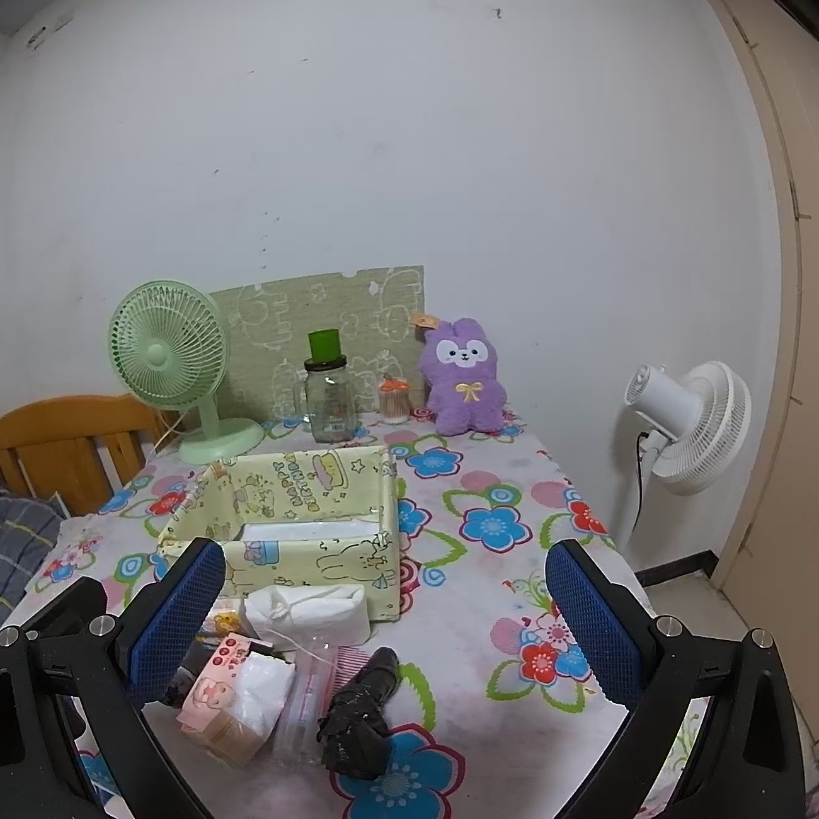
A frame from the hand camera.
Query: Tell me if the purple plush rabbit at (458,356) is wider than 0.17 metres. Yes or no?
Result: No.
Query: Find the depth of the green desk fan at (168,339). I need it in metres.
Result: Depth: 0.506 metres.
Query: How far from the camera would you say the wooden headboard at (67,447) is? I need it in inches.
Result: Its depth is about 31.1 inches.
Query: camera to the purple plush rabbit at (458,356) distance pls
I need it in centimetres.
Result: 65.4 centimetres.
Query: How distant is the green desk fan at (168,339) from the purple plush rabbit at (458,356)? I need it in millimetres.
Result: I get 476 millimetres.
